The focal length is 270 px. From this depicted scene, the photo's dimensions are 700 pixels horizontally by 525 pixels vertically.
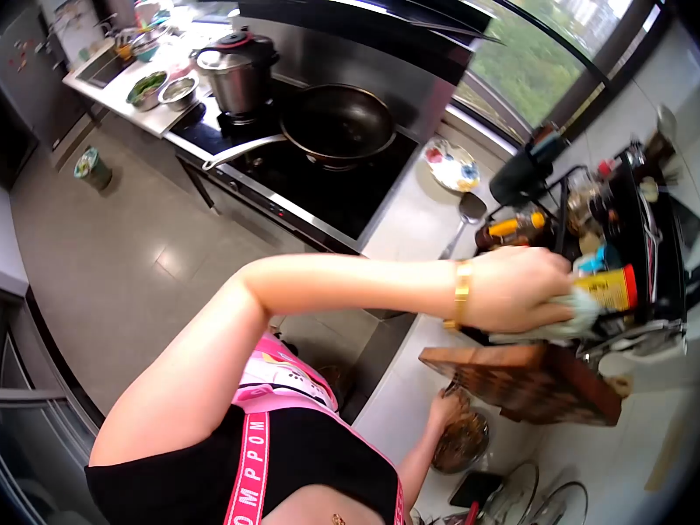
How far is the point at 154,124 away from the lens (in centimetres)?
69.8

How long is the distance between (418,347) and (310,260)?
496mm

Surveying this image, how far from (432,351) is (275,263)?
0.440 metres

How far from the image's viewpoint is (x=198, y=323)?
0.671 feet

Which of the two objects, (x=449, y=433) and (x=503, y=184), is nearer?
(x=449, y=433)

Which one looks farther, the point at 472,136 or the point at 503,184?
the point at 472,136

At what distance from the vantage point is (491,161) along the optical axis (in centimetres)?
90.4

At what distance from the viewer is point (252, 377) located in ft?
1.328

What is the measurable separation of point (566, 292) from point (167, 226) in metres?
1.813

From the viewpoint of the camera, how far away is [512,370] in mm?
316

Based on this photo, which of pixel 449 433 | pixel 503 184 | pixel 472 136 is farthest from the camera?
pixel 472 136

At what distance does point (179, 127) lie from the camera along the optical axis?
0.841 m

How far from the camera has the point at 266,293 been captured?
24.9 centimetres

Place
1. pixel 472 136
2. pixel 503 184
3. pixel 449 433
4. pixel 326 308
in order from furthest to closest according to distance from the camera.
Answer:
pixel 472 136
pixel 503 184
pixel 449 433
pixel 326 308

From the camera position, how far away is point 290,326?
50.21 inches

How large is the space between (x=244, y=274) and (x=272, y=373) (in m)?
0.264

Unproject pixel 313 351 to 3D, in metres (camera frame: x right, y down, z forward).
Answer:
(-0.177, 0.440, 1.270)

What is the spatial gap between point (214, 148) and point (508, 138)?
99.8 centimetres

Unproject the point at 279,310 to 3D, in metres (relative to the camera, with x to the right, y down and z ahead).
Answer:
(-0.068, 0.047, 0.254)

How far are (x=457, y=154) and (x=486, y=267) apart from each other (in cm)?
78.8

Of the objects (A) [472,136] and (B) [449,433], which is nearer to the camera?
(B) [449,433]

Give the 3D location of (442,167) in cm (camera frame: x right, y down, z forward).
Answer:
(31.0, -31.2, 81.7)

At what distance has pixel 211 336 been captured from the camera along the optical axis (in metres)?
0.187
